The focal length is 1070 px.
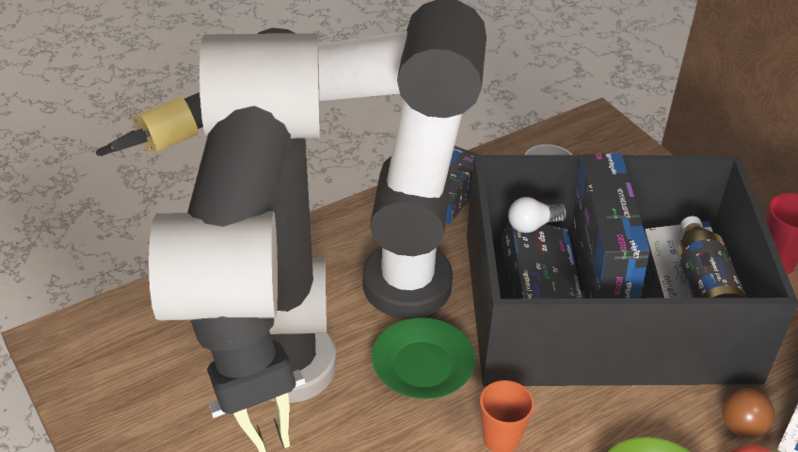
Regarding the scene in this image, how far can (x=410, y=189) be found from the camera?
1449 mm

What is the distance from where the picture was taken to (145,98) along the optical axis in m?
3.355

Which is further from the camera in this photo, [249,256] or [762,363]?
[762,363]

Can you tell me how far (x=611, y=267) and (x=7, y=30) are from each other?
109.37 inches

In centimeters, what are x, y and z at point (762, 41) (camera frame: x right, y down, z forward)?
(64.1, -32.4, 189.5)

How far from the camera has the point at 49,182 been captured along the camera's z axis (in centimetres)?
306.1

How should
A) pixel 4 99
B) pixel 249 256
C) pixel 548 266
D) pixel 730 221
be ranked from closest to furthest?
pixel 249 256, pixel 548 266, pixel 730 221, pixel 4 99

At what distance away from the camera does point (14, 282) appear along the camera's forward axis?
277.7 centimetres

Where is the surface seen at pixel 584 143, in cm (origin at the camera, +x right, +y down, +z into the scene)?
(32.8, -14.5, 189.9)

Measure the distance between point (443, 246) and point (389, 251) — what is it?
17.6 cm

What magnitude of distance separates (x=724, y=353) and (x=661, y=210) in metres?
0.291

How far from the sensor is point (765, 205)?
2034mm

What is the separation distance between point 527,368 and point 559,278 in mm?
137

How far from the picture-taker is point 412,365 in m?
1.521

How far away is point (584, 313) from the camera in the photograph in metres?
1.403

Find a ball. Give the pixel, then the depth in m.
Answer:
(748, 412), 1.410 m

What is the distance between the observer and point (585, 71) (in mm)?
3526

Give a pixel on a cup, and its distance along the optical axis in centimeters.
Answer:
(504, 409), 143.7 centimeters

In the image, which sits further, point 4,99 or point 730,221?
point 4,99
